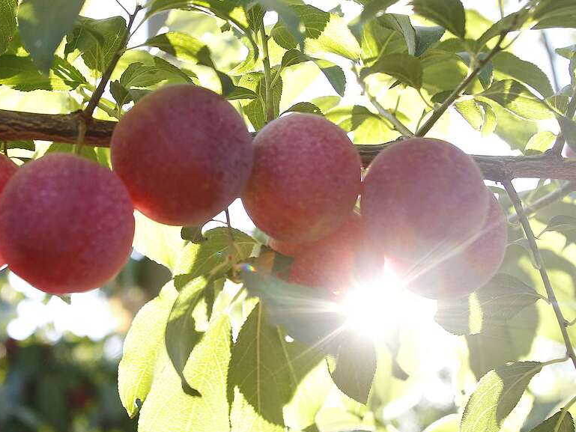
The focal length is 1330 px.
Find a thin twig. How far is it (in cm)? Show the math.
Position in the image: (108, 72)
Opposite edges: (85, 123), (140, 7)
Apparent span = √((140 − 85)² + (123 − 7)²) = 128 px
True span ≈ 4.6 cm
Depth = focal length × true span ÷ apparent span = 1330 × 4.6 ÷ 128 = 47.8 cm
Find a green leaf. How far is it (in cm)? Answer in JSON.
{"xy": [263, 397], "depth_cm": 55.0}
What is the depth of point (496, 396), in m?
0.53
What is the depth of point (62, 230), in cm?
44.4
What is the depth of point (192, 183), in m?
0.46
